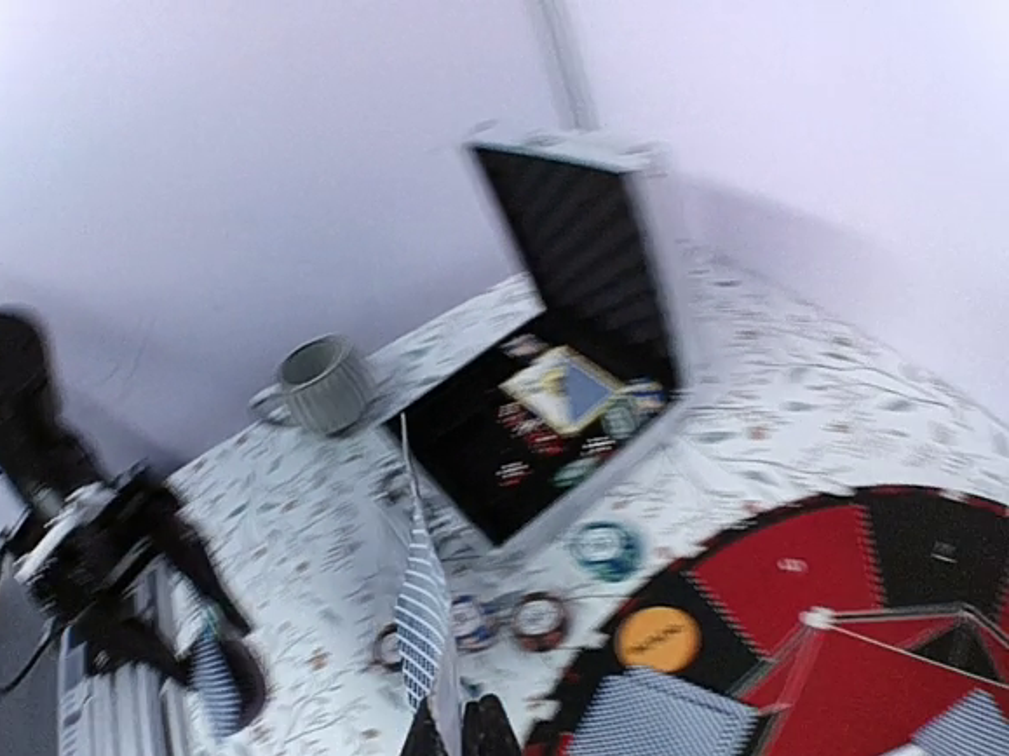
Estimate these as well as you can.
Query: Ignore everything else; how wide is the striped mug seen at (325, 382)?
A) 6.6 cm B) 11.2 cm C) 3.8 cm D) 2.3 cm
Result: B
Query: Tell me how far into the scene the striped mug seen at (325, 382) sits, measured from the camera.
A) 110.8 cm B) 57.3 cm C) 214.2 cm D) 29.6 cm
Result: B
